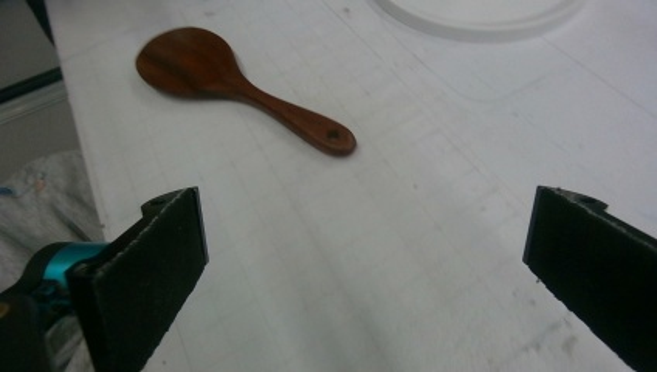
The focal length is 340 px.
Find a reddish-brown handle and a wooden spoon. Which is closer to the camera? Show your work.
Reddish-brown handle: at (324, 134), depth ≈ 23.8 cm
Wooden spoon: at (188, 67), depth ≈ 28.1 cm
Comparison: 23.8 < 28.1
Closer: reddish-brown handle
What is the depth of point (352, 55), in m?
0.29
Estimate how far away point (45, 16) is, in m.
0.37
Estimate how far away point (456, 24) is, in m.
0.28
